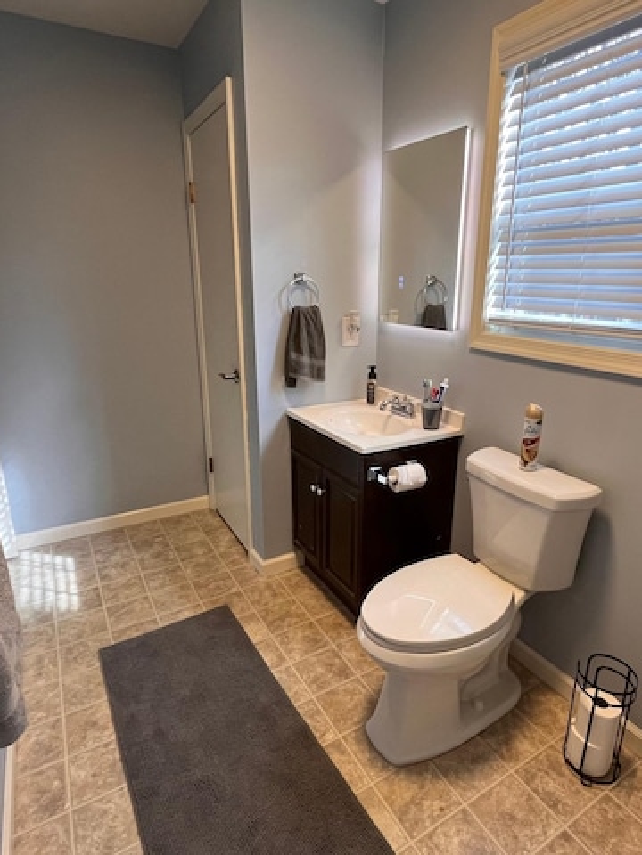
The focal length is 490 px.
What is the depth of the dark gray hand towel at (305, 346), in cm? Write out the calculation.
Edges: (295, 305), (295, 386)
True size ≈ 35.5 cm
Apparent size = 386 - 305 = 81 px
Depth = focal length * true size / apparent size = 490 * 35.5 / 81 = 214.8 cm
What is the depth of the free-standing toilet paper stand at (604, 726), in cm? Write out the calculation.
Edges: (610, 655), (587, 784)
True size ≈ 38.9 cm
Apparent size = sqrt((610 - 587)^2 + (784 - 655)^2) = 131 px
Depth = focal length * true size / apparent size = 490 * 38.9 / 131 = 145.5 cm
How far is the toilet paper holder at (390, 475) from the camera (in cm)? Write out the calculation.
Edges: (365, 473), (421, 473)
True size ≈ 20.7 cm
Apparent size = 421 - 365 = 56 px
Depth = focal length * true size / apparent size = 490 * 20.7 / 56 = 181.1 cm
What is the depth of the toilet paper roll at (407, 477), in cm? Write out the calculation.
Edges: (387, 477), (427, 477)
True size ≈ 14.6 cm
Apparent size = 427 - 387 = 40 px
Depth = focal length * true size / apparent size = 490 * 14.6 / 40 = 178.8 cm
